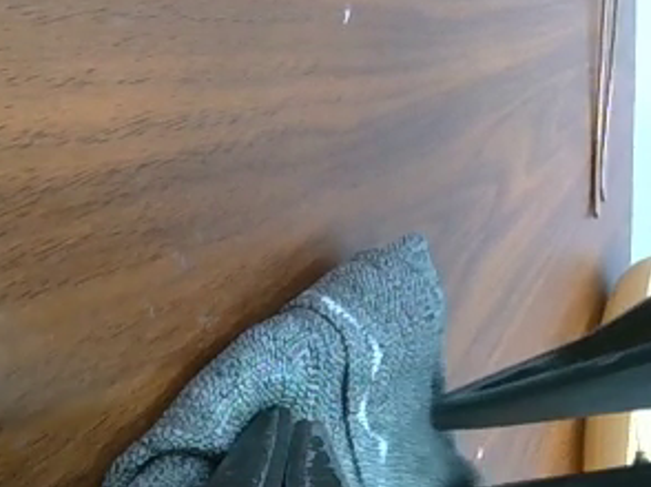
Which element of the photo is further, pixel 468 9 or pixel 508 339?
pixel 508 339

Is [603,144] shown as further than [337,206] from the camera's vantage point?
Yes

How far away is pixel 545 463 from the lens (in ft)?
1.26

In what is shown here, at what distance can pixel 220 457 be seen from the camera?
5.05 inches

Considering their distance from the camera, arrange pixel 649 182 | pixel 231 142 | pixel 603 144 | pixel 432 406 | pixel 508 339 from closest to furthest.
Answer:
pixel 231 142 < pixel 432 406 < pixel 508 339 < pixel 603 144 < pixel 649 182

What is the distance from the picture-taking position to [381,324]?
165mm

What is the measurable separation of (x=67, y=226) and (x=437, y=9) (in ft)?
0.49

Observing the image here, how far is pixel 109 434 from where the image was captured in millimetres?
121

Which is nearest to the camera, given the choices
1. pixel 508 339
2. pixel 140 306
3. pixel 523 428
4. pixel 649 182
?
pixel 140 306

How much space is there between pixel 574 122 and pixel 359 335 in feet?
0.91

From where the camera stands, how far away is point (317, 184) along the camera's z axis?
0.17 metres

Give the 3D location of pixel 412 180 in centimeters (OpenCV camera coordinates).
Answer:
(2.2, -1.6, 22.2)

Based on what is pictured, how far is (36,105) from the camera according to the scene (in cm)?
10.8

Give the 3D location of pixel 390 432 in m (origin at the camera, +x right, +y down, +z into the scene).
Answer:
(0.013, 0.038, 0.169)

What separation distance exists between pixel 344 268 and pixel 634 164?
1.640ft

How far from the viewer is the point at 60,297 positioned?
4.42 inches

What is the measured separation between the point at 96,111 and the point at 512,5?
216mm

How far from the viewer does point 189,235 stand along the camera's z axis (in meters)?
0.14

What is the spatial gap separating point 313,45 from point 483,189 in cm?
12.1

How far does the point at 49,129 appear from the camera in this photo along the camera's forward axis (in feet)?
0.36

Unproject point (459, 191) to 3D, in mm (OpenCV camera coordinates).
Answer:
(40, -15, 256)

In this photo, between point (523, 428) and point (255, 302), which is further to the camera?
point (523, 428)

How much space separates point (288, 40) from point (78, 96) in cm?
5.8
